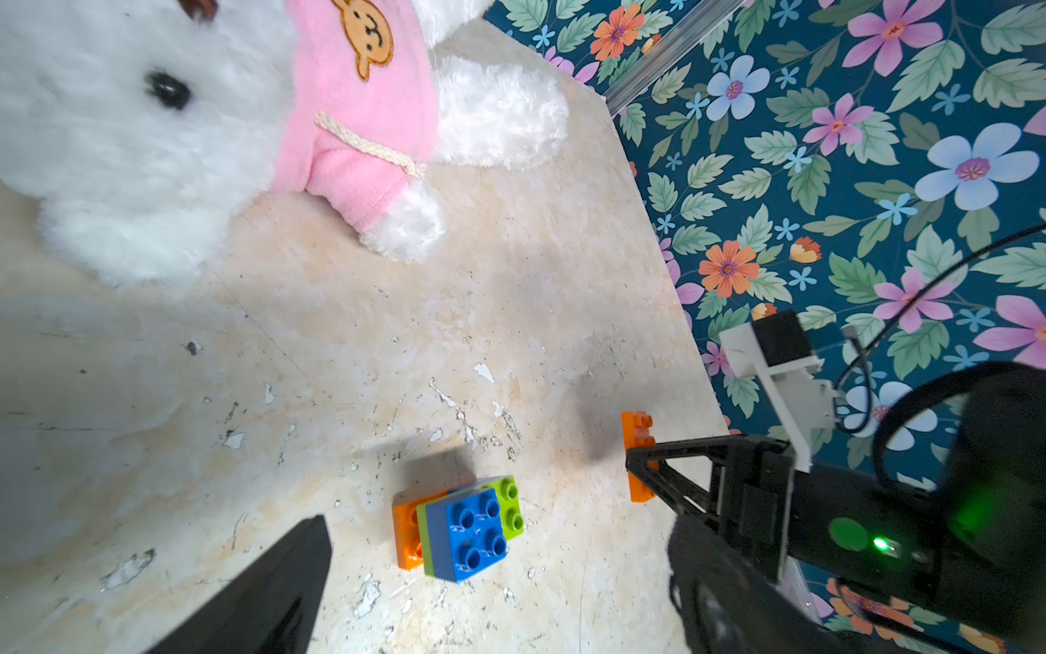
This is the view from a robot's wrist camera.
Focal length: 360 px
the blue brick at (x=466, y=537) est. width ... 3.7 centimeters
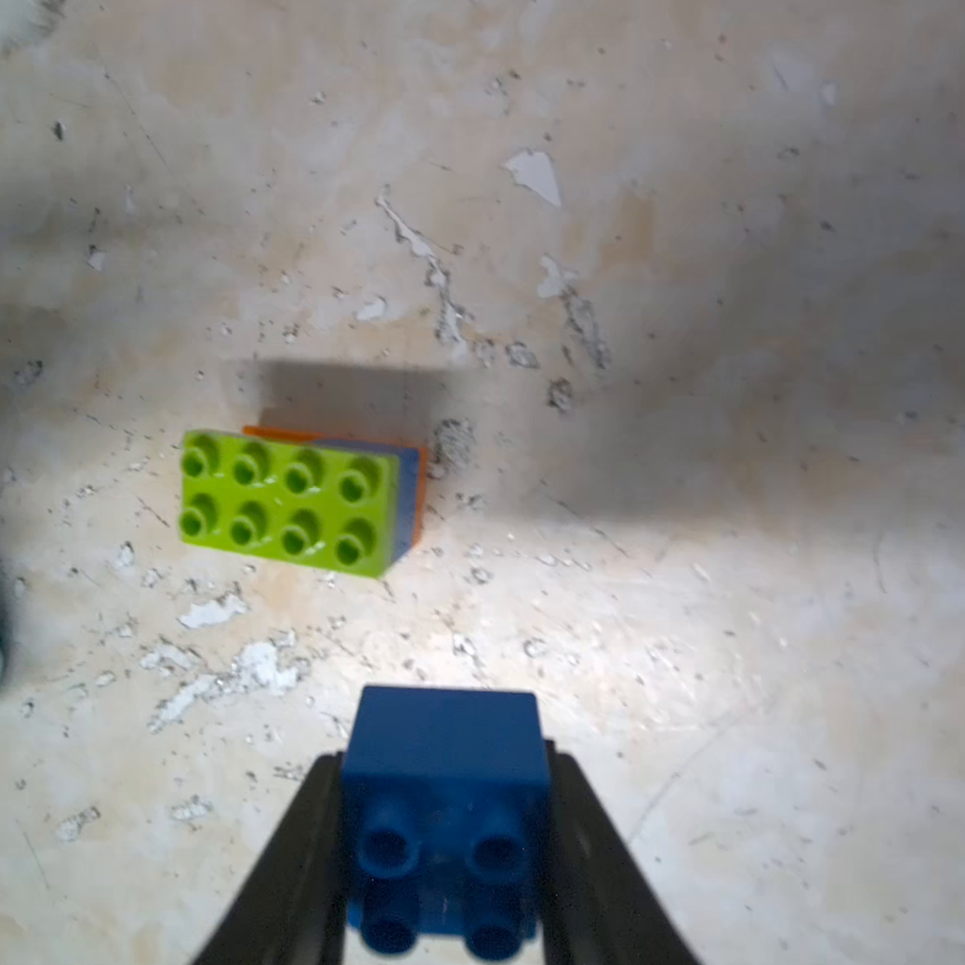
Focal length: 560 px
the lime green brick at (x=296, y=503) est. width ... 3.0 centimeters
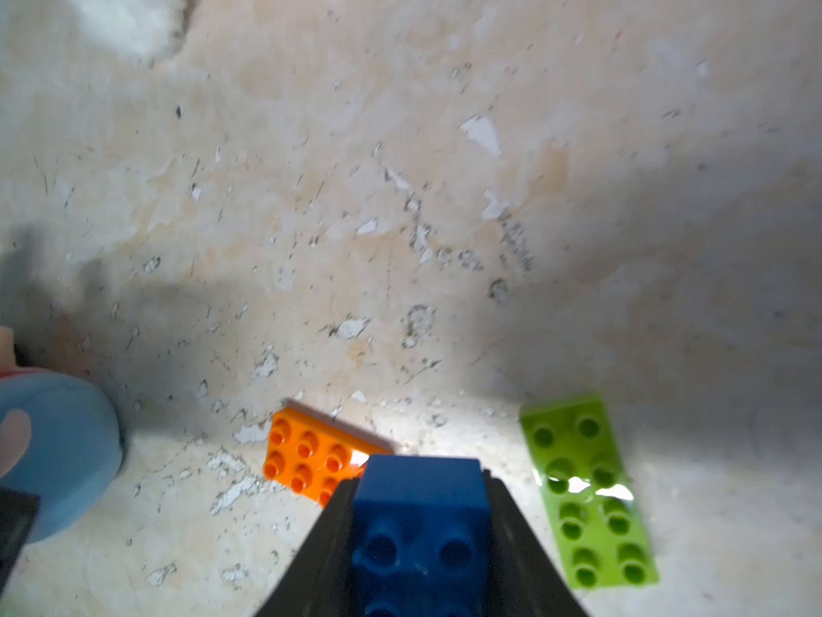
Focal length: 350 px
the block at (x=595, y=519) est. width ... 3.1 centimeters
